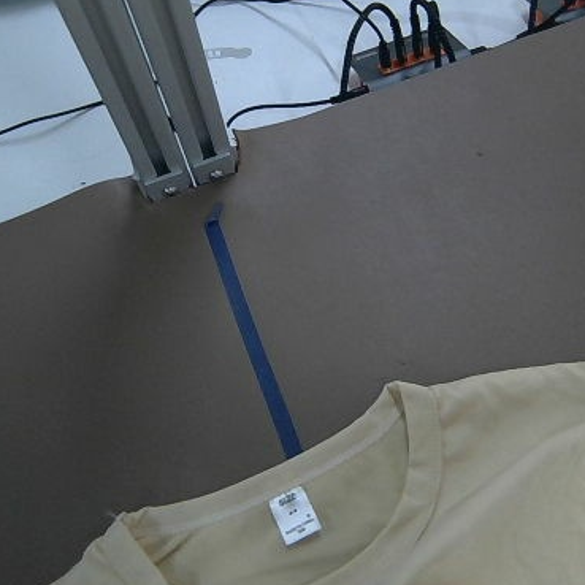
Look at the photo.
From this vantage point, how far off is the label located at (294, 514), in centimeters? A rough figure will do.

The depth is 39 cm.

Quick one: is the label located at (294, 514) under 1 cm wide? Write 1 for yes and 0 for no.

0

